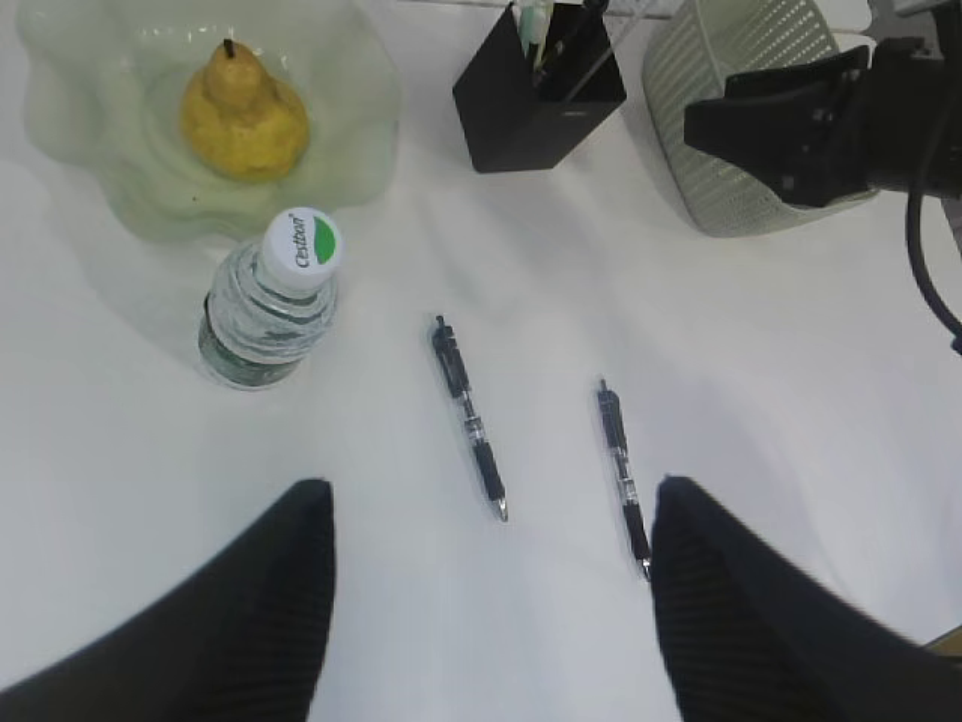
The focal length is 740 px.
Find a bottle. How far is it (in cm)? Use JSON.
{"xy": [272, 300], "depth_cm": 32.7}
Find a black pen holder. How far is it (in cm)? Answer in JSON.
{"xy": [519, 127], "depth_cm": 51.0}
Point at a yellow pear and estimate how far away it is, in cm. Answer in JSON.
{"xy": [245, 124], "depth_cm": 43.6}
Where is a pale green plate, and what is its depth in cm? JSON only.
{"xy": [111, 60], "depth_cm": 46.2}
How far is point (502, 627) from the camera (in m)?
0.483
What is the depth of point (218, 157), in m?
0.451
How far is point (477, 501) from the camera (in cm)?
49.9
